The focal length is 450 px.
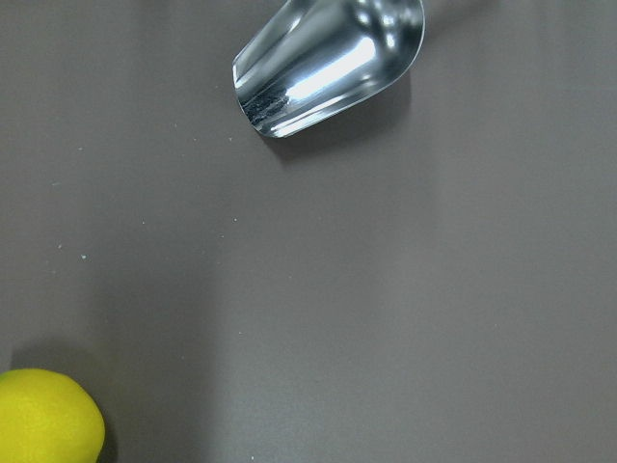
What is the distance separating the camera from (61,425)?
0.933ft

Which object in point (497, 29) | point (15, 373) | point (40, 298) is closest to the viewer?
point (15, 373)

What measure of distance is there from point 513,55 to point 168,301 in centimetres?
33.7

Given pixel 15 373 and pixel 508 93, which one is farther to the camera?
pixel 508 93

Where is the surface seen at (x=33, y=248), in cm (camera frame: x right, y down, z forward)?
(-21.1, 1.4, 34.0)

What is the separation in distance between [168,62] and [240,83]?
65 mm

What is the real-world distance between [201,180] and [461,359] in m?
0.245

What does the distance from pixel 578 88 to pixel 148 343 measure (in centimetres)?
39.7

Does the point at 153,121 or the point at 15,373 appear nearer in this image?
the point at 15,373

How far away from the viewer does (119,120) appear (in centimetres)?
34.7

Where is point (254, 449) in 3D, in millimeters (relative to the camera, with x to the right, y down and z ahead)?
(-42, 166, 338)

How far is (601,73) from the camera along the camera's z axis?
1.189 feet

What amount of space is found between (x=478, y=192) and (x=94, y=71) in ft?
1.039

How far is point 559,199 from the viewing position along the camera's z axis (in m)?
0.356

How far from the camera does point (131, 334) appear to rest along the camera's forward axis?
340mm

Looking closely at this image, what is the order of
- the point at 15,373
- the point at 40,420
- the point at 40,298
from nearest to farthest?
the point at 40,420, the point at 15,373, the point at 40,298

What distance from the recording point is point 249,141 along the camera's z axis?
0.350 metres

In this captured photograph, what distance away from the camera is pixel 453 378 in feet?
1.136

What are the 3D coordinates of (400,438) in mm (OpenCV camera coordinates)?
(70, 160, 343)

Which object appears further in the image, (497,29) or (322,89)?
(497,29)

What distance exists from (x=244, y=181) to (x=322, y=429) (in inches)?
7.87

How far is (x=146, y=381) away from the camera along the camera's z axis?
0.338 m

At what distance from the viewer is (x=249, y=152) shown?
1.147 feet
